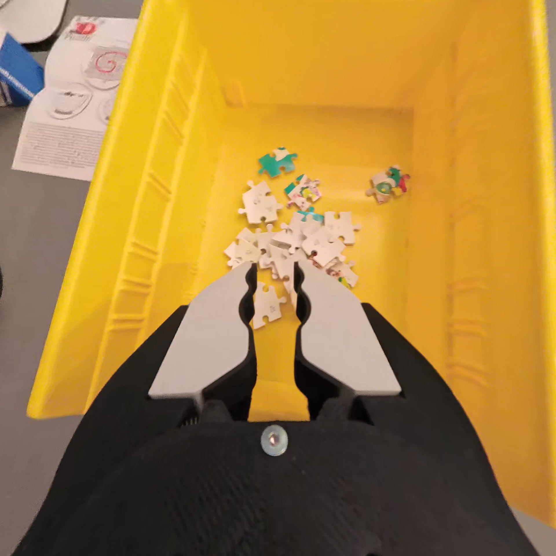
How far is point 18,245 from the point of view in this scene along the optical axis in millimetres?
238

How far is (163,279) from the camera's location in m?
0.174

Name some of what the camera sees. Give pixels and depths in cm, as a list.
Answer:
- yellow bin [168,168]: 17.0 cm

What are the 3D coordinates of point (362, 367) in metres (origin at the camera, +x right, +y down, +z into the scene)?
(0.025, 0.027, 0.070)

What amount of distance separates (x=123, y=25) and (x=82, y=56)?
0.199ft

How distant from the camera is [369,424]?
0.057m

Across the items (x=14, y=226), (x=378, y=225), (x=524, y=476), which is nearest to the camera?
(x=524, y=476)

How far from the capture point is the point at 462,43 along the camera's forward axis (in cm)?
15.9

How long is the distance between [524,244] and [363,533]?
0.422 ft

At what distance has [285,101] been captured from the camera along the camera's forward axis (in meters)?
0.229

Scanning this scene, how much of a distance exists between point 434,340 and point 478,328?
36 millimetres

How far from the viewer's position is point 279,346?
19.6 cm

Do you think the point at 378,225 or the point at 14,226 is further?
the point at 14,226

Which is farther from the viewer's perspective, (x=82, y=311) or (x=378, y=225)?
(x=378, y=225)

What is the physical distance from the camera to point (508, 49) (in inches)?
4.85

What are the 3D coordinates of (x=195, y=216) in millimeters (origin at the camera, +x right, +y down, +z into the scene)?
(-72, -54, 206)

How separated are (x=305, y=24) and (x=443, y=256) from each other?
0.194 meters

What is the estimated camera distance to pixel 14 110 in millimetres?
270
